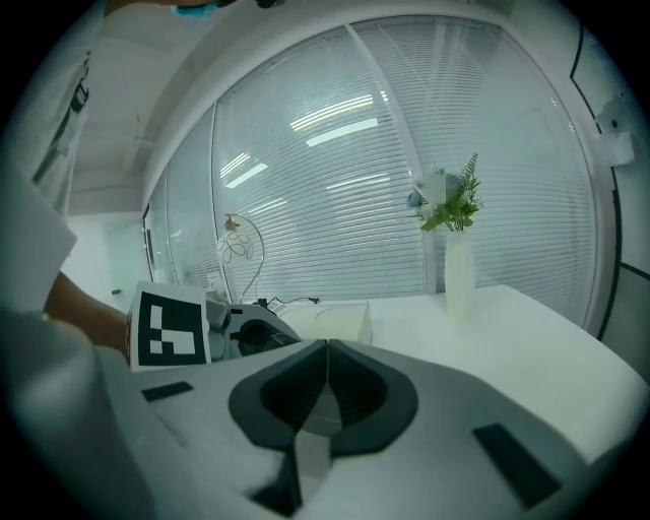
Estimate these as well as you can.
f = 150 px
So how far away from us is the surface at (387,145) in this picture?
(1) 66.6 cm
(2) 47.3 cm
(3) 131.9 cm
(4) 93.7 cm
(2)
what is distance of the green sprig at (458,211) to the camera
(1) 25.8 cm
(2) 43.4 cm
(1)
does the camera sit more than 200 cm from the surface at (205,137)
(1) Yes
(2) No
(2)
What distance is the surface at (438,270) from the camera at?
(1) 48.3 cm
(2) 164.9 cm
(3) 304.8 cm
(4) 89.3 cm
(1)
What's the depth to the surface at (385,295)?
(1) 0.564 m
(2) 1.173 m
(1)
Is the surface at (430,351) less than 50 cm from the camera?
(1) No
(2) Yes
(2)
